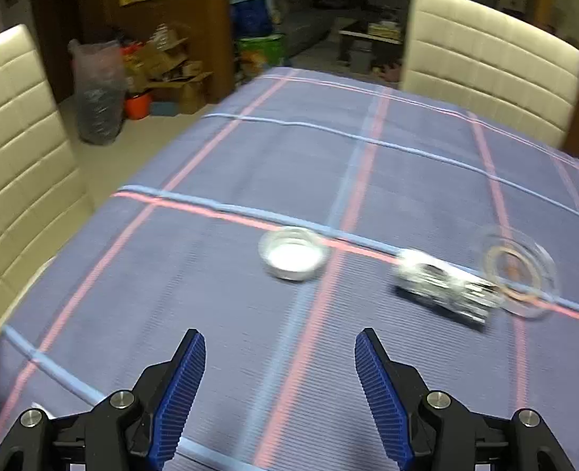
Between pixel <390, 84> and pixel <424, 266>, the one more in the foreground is pixel <424, 266>.
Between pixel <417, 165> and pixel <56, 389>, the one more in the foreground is pixel <56, 389>.
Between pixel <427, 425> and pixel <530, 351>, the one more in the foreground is pixel <427, 425>.
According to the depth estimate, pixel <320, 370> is 172 mm from the camera.
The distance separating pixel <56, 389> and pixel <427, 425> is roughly 204 mm.
